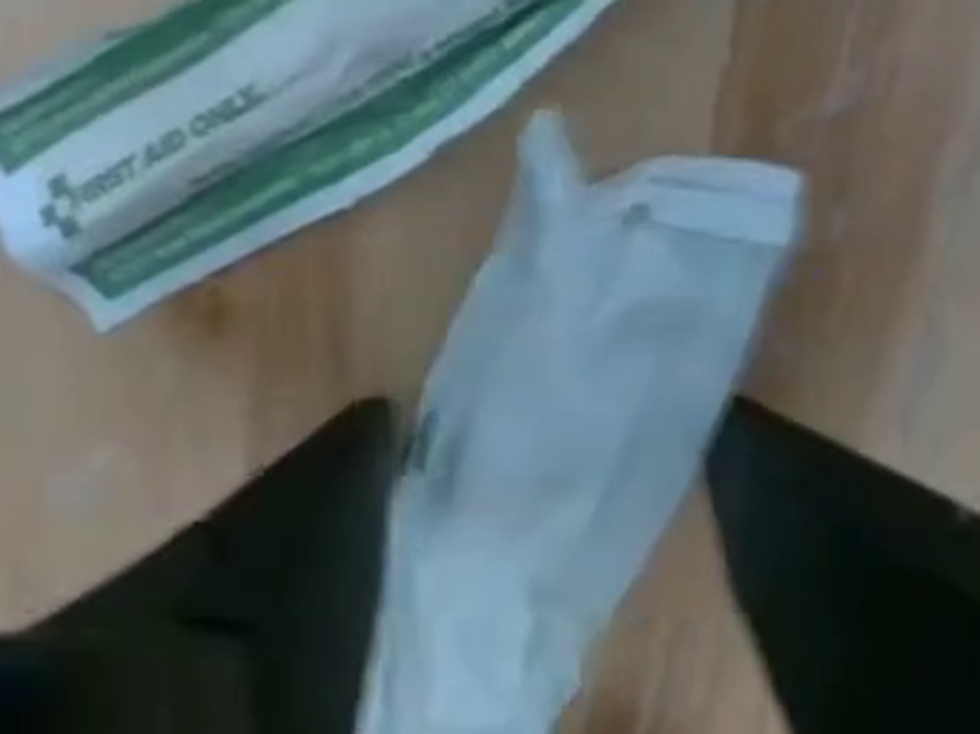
Estimate the sideways and vertical offset of the green-striped bandage packet from the gripper's line of sight. In cm, please. -> left: 1.7, up: 4.8
Work out how far the green-striped bandage packet is from the camera's viewpoint. In cm, please. -> 8.5
